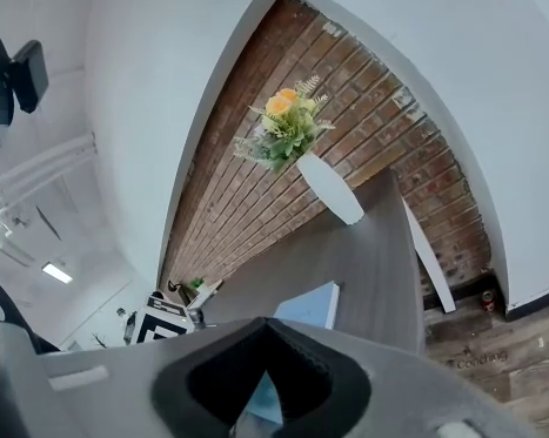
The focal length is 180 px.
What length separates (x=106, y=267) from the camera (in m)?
3.256

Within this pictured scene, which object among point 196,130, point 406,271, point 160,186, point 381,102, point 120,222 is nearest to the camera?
point 406,271

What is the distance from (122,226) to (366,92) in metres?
3.043

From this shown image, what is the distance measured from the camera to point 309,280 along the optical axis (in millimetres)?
370

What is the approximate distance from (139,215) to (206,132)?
4.242 feet

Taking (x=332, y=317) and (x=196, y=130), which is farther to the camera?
(x=196, y=130)

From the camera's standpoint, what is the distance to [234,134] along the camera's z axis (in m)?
0.765

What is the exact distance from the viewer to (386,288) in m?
0.195

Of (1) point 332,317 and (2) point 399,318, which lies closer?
(2) point 399,318

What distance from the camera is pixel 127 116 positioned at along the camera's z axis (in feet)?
2.815

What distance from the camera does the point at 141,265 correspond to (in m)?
2.793

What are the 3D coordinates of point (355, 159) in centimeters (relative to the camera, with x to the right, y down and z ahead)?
(28.6, -21.5, 59.2)

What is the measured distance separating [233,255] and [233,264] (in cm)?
11.8

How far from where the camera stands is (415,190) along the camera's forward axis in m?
0.534

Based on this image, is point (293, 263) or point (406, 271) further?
point (293, 263)

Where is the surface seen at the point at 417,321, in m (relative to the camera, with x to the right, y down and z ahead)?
(0.139, 0.095, 0.129)

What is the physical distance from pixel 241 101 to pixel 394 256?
76.3 centimetres

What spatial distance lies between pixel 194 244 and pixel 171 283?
1.471 metres

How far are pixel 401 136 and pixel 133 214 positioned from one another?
7.305 feet

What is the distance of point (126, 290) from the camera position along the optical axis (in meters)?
3.370

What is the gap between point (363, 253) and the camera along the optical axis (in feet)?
0.978

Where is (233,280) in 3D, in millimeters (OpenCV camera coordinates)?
(-260, 386, 1067)

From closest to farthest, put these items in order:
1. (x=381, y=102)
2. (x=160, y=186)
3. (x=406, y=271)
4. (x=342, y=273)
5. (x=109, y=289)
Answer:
(x=406, y=271) < (x=342, y=273) < (x=381, y=102) < (x=160, y=186) < (x=109, y=289)
